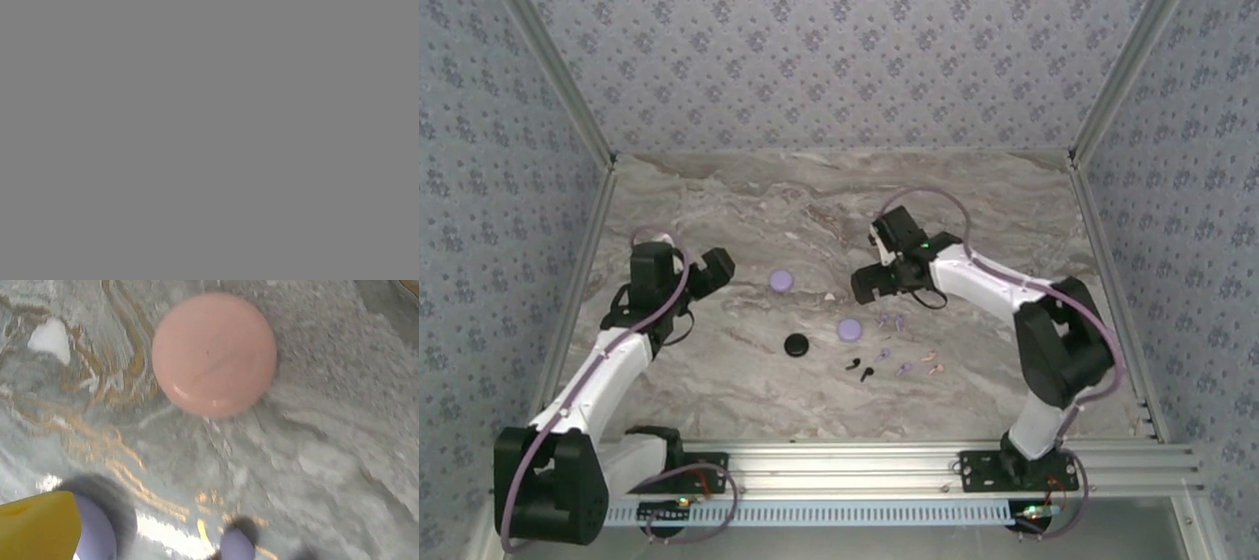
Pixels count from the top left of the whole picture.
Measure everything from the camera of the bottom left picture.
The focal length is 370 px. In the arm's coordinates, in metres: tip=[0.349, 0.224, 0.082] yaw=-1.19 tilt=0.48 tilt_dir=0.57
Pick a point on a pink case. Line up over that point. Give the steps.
Pink case: at (215, 354)
Where the gripper would land: (273, 453)
Gap right in the picture ≈ -0.021 m
Gap up in the picture ≈ 0.042 m
Picture right, in the arm's axes = (cos(yaw), sin(yaw)) = (cos(-1.19), sin(-1.19)) = (0.372, -0.928)
Picture up, in the arm's axes = (-sin(yaw), cos(yaw)) = (0.928, 0.372)
Move = gap right × picture right + gap up × picture up = -0.021 × (0.372, -0.928) + 0.042 × (0.928, 0.372) = (0.031, 0.035) m
New position = tip + move = (0.349, 0.224) + (0.031, 0.035) = (0.380, 0.259) m
Length of the move = √(0.031² + 0.035²) = 0.047 m
Already lined up (within 0.02 m)? 0.047 ≥ 0.02, so no
